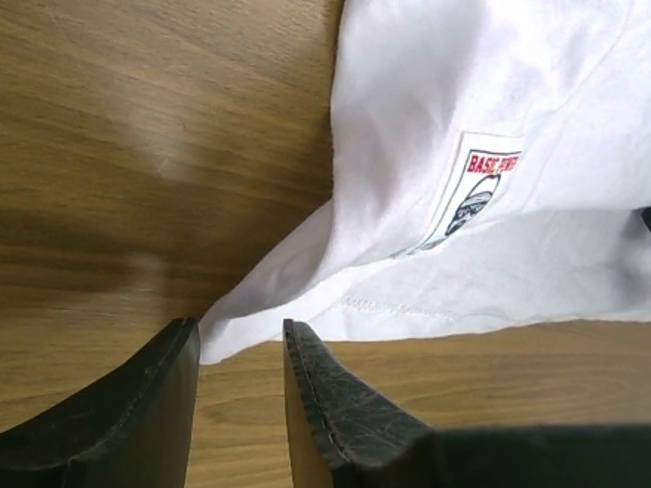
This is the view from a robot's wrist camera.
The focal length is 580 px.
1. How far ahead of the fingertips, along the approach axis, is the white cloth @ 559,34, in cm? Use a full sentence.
Along the tool axis, the white cloth @ 559,34 sits beyond the tool tip by 7.2 cm.
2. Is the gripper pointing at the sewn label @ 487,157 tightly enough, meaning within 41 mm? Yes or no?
No
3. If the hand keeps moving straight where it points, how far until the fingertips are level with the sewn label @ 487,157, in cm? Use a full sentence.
Only counting the approach direction, the sewn label @ 487,157 is forward of the fingertip plane by 4.6 cm.
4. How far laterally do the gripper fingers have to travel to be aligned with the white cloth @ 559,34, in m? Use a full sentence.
Compared with the fingertips, the white cloth @ 559,34 sits off to the side by 0.091 m right.
